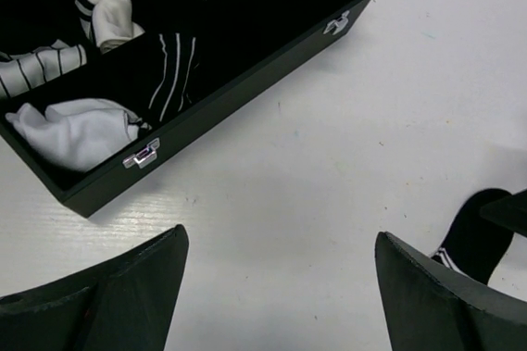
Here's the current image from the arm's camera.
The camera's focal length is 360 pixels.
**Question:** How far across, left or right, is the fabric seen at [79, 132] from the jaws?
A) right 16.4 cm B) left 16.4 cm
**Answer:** B)

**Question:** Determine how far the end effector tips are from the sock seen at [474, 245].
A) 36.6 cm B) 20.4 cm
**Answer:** A)

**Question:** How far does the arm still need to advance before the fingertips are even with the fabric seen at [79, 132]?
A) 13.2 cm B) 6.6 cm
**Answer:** A)

